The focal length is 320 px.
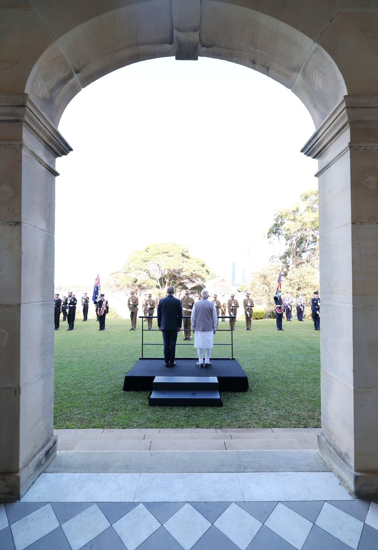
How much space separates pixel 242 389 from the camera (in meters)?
6.27

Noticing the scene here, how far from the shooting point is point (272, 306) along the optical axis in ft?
78.6

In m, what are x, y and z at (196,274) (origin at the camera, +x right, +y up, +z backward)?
(0.65, 0.06, -26.31)

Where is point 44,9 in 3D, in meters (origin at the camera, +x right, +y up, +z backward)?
(-1.26, 2.30, -2.73)

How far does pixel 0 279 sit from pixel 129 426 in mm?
3061

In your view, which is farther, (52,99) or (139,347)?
(139,347)

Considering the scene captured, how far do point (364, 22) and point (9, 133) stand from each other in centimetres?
322

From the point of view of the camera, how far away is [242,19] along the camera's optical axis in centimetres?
293

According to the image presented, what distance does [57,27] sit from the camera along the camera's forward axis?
2.76 m

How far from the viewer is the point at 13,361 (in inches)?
103

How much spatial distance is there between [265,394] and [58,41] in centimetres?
607

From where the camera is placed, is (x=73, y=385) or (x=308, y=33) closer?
(x=308, y=33)

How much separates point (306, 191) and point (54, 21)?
25.0m

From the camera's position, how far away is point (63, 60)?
9.80 feet

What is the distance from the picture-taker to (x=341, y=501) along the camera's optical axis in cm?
248

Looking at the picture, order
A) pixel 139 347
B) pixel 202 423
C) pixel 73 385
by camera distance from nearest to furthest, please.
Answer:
pixel 202 423 → pixel 73 385 → pixel 139 347

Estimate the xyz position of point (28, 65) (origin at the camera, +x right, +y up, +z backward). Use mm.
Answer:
(-1382, 1802, -2715)

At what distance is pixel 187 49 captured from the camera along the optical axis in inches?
130

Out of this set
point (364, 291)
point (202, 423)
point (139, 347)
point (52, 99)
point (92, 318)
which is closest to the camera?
point (364, 291)

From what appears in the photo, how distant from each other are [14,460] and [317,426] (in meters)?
3.99

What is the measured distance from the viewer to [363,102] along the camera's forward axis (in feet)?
8.80

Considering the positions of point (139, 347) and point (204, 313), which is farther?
point (139, 347)

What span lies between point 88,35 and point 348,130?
2520mm
